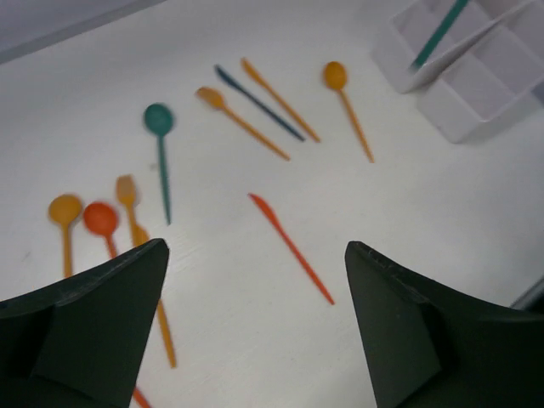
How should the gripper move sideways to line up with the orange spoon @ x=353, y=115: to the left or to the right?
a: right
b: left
a

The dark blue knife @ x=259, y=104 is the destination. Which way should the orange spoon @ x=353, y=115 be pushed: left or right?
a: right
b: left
b

